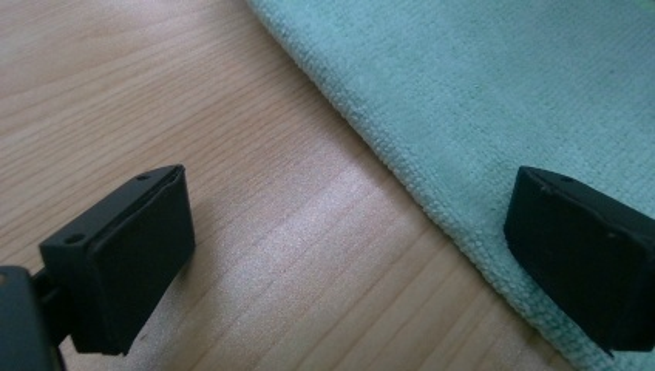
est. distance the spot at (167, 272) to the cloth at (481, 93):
0.105 meters
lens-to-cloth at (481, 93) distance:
0.109 meters
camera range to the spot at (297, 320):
0.089 meters
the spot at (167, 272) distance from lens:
0.075 meters
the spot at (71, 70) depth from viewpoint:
0.121 meters
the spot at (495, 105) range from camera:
0.108 meters
